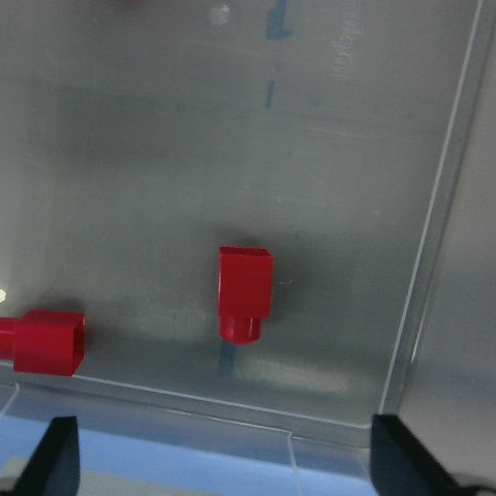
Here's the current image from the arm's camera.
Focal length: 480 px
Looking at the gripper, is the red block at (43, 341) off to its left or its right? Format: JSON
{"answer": "left"}
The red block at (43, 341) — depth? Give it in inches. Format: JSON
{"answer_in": 11.4}
